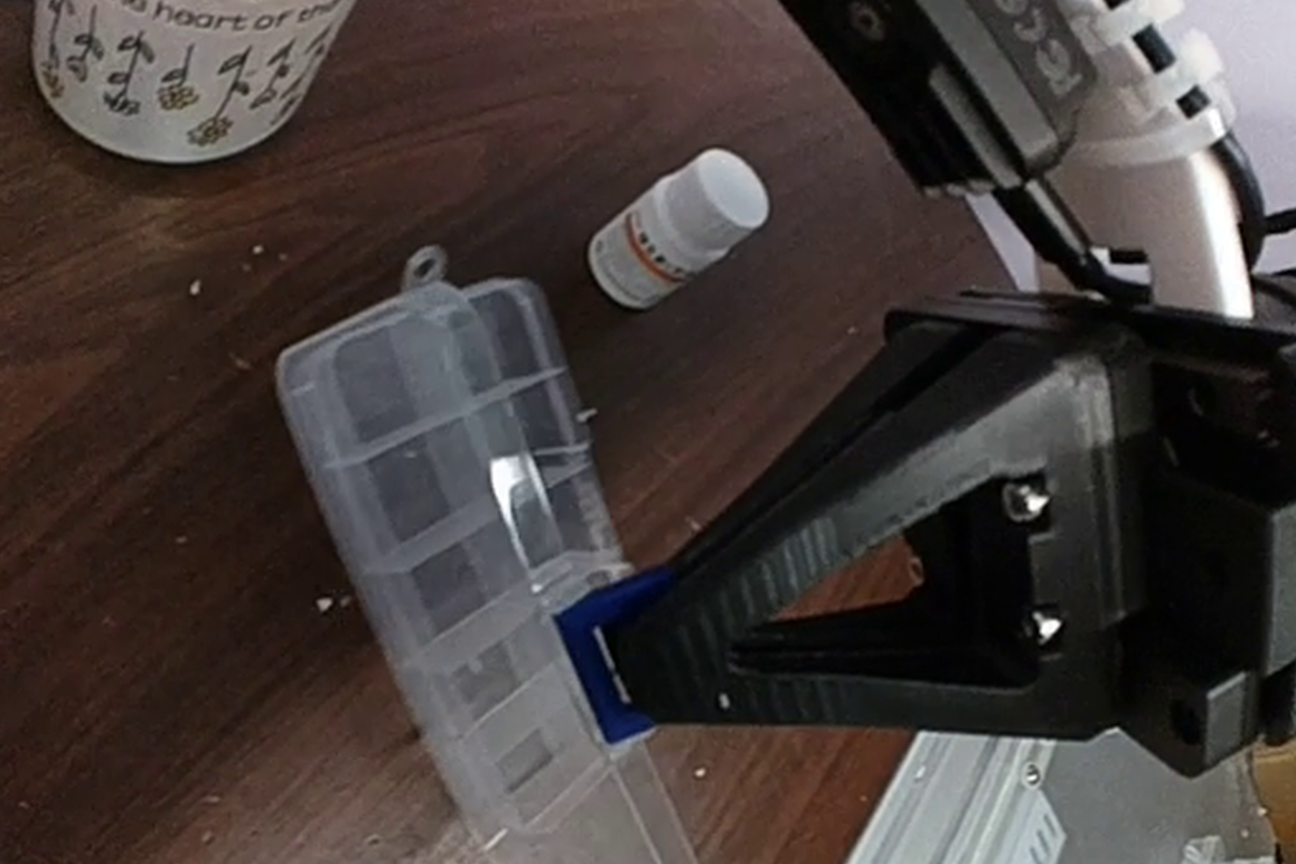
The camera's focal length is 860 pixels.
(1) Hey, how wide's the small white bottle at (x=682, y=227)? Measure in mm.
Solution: Approximately 30 millimetres.
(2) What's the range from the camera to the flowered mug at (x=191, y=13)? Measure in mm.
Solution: Approximately 136 millimetres.
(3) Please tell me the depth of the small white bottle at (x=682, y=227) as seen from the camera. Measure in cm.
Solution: Approximately 25.4 centimetres.
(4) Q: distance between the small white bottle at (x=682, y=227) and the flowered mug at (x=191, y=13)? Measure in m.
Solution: Approximately 0.156 metres.
